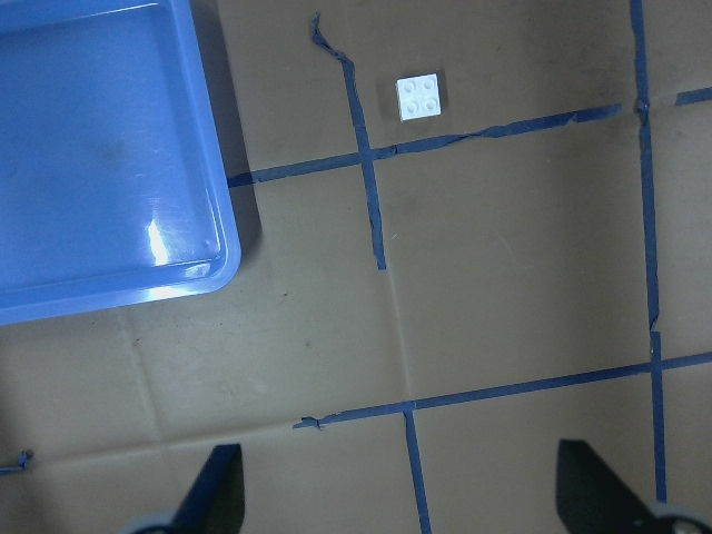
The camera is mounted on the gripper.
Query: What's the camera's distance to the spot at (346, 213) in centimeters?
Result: Around 45.5 cm.
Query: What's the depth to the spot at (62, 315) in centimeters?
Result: Around 47.8 cm.
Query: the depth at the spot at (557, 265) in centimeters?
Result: Around 46.5 cm.
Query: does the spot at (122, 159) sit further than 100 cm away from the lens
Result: No.
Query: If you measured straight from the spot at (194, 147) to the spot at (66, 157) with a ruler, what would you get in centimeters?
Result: Around 11.3 cm.
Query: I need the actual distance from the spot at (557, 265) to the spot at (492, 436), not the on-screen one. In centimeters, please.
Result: Around 17.9 cm.
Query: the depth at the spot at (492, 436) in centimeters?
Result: Around 50.4 cm.
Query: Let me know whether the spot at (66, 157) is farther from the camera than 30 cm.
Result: Yes.
